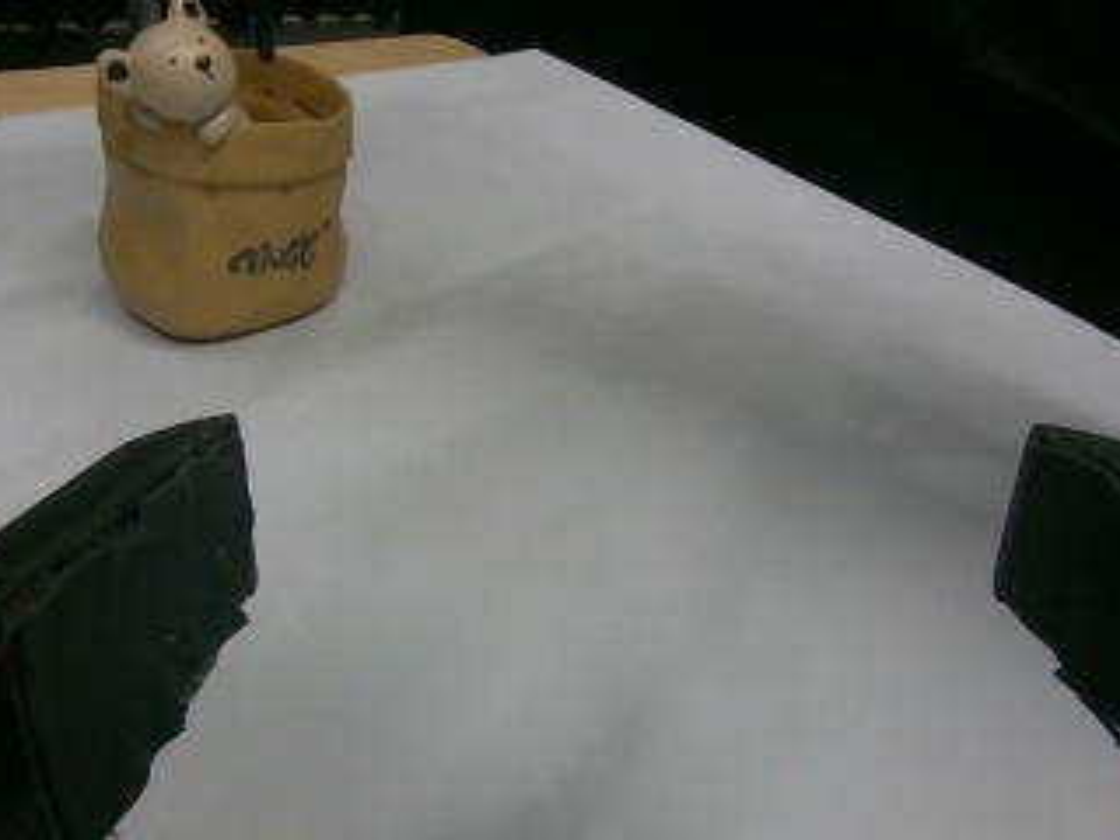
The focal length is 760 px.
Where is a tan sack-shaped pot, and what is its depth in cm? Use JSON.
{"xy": [222, 218], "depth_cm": 23.4}
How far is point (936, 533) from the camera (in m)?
0.281
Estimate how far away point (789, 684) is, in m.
0.215
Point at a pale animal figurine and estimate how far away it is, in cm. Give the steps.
Location: (173, 71)
Endpoints: (138, 115), (226, 50)
Apparent span = sqrt((226 - 138)**2 + (115 - 50)**2) = 109 px
True span ~ 3.1 cm
Distance = focal length * true span / apparent span = 760 * 3.1 / 109 = 21.6 cm
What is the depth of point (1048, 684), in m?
0.239
